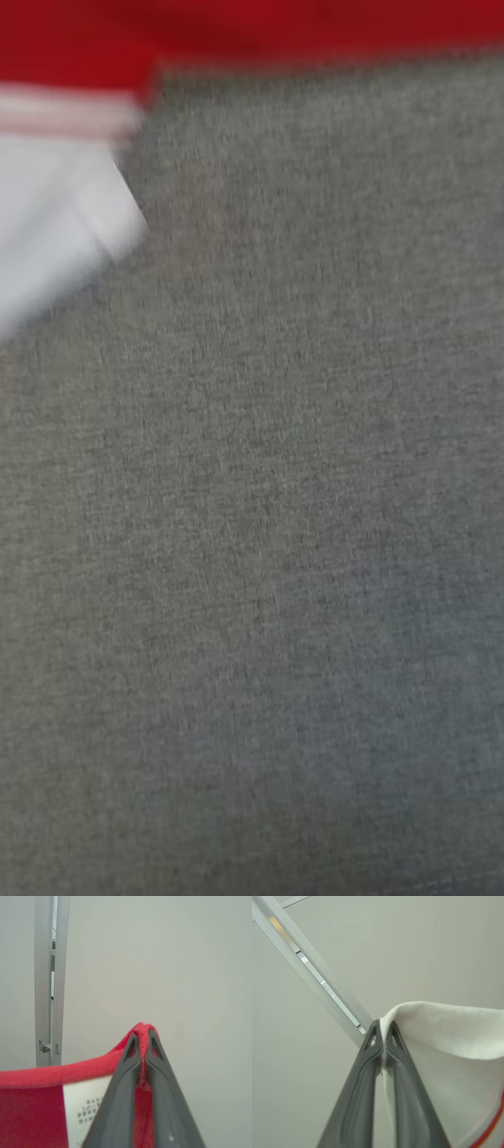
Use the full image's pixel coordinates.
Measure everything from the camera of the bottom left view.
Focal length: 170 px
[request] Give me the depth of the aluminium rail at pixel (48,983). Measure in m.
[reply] 0.480 meters
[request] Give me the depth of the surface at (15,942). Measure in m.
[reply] 0.453 meters
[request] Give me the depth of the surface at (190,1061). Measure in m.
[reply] 0.505 meters
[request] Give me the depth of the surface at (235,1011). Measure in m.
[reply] 0.447 meters
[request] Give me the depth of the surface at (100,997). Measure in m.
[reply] 0.474 meters
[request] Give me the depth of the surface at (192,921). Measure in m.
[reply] 0.397 meters
